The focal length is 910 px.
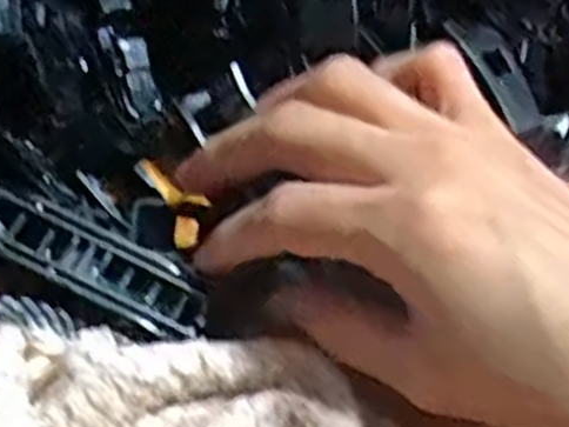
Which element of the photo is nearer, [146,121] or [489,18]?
[489,18]

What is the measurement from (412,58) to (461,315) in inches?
3.28

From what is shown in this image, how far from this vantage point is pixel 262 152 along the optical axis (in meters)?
0.240

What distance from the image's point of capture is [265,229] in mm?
232

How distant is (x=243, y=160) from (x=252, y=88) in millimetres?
50

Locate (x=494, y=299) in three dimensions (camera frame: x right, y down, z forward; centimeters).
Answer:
(4.7, 1.9, 20.4)

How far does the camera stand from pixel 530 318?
204 millimetres

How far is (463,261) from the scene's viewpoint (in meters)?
0.204

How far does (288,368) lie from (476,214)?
70 mm

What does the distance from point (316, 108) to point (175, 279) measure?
0.063m

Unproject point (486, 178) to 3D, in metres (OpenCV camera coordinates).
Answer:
(0.048, -0.008, 0.218)

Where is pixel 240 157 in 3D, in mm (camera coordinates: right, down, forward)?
(-12, -15, 247)

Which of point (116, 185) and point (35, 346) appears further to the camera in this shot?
point (116, 185)

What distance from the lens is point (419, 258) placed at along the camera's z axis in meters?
0.205

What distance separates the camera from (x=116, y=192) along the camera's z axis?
12.05 inches

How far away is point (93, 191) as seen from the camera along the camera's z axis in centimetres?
29.2

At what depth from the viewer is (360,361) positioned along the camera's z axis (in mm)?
237

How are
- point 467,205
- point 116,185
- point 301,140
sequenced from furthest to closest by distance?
point 116,185
point 301,140
point 467,205

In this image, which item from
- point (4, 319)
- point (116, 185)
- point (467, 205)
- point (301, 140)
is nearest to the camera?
point (467, 205)

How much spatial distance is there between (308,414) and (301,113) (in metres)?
0.078

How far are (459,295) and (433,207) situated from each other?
2.1 centimetres

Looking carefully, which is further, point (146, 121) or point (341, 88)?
point (146, 121)

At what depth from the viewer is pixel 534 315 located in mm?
204
